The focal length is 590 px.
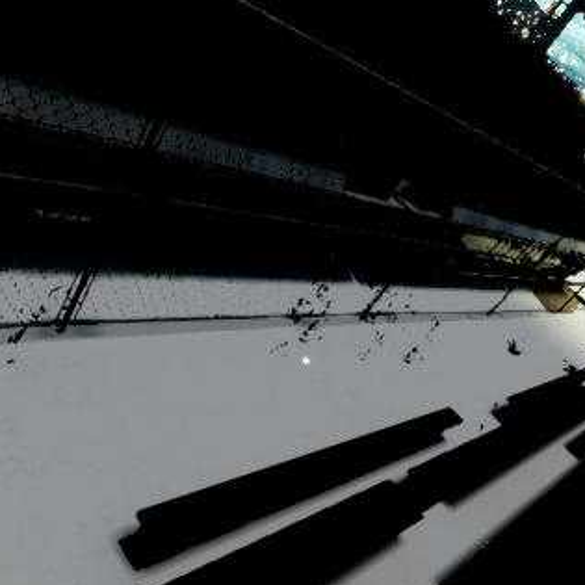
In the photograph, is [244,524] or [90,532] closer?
[90,532]

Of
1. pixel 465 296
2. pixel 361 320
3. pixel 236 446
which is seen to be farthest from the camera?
pixel 465 296

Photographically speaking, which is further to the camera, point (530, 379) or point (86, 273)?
point (530, 379)

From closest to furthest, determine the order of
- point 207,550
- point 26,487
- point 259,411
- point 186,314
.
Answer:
1. point 26,487
2. point 207,550
3. point 259,411
4. point 186,314

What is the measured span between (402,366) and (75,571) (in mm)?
6080

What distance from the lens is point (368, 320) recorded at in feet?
31.2

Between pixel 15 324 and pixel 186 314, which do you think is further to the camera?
pixel 186 314

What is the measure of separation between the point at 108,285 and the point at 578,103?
29.5 feet

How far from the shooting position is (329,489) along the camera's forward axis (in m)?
5.64

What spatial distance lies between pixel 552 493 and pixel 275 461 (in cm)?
416

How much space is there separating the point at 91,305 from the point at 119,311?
312mm

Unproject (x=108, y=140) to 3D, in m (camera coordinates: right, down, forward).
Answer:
(-1.57, -1.27, 5.06)

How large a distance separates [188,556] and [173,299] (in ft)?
10.1

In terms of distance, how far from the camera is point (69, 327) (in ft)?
17.3

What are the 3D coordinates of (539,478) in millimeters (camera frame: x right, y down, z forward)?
(3457, 2646, 8443)

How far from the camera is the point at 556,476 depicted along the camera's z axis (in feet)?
28.9

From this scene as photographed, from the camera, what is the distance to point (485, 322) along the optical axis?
42.7ft

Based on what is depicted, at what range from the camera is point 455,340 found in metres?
11.0

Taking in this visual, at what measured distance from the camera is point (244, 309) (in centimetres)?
733

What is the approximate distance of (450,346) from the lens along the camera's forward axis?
10.6m

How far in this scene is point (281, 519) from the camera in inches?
195

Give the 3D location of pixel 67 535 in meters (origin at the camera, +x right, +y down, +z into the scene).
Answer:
(-1.49, 1.62, 3.73)

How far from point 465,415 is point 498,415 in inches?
32.4
